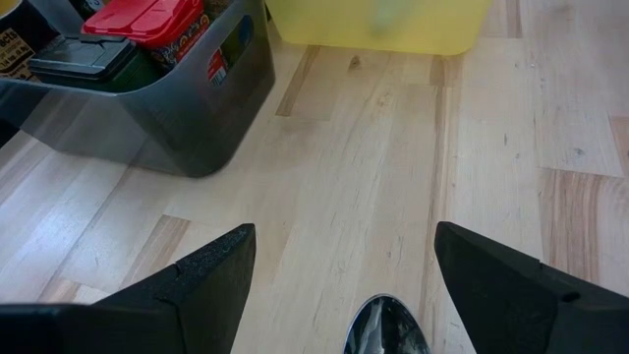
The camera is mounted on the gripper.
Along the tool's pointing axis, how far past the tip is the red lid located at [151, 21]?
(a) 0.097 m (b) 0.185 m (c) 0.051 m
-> a
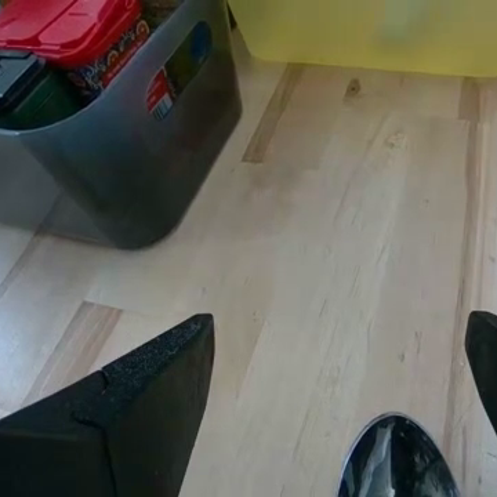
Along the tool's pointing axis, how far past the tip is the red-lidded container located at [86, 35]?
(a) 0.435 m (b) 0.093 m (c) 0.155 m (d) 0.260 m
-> b
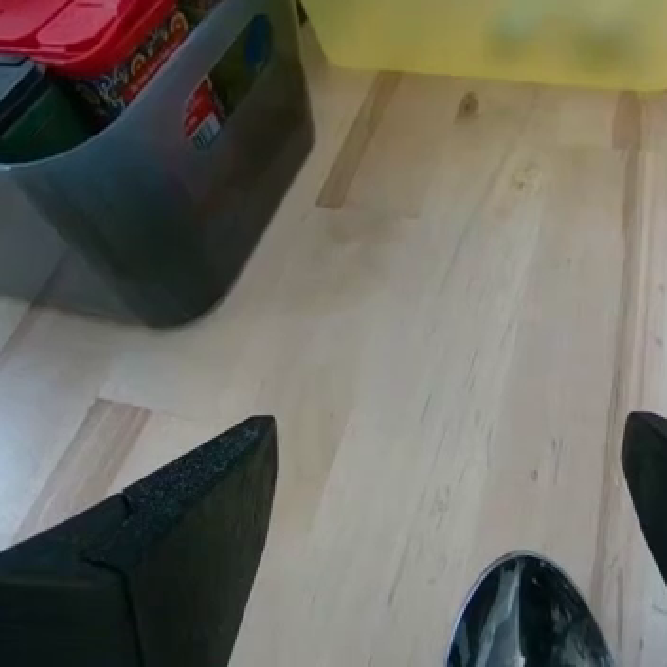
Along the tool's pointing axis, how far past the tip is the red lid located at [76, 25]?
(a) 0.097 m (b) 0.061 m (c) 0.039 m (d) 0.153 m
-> a
